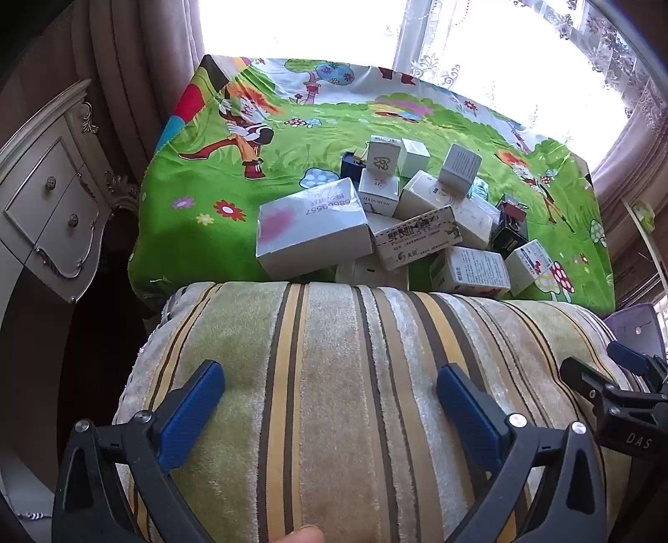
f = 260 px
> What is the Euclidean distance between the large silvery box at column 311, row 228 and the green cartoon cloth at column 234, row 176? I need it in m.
0.164m.
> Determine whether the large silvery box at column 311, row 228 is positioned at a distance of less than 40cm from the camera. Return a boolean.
True
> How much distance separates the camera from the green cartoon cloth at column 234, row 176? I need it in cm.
27.7cm.
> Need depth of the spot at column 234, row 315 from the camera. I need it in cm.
14.0cm.
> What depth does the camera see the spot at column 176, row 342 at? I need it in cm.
12.4cm.
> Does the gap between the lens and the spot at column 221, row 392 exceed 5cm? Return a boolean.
True
